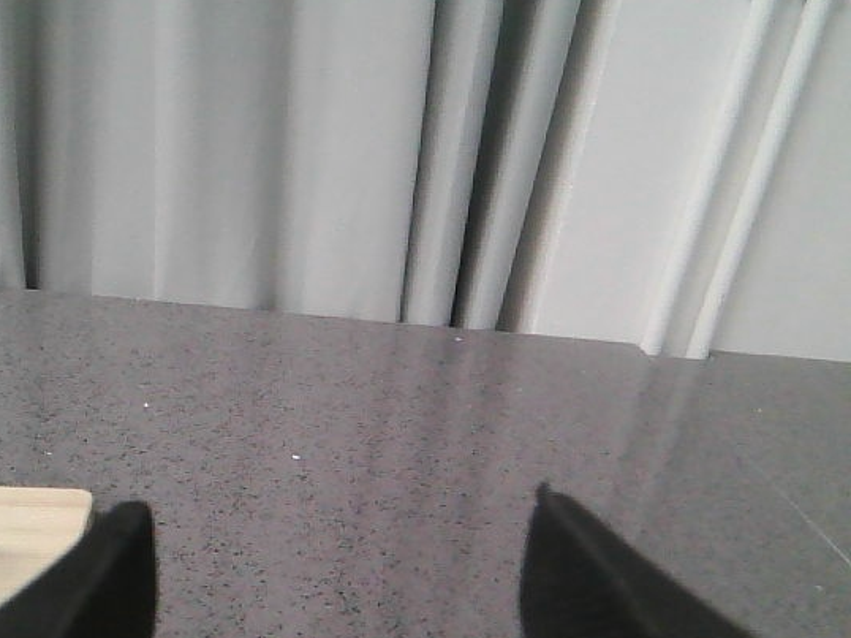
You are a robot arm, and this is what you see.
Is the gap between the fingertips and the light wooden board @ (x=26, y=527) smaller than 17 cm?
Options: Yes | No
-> No
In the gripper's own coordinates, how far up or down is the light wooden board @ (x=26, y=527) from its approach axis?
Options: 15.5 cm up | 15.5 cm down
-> 15.5 cm down
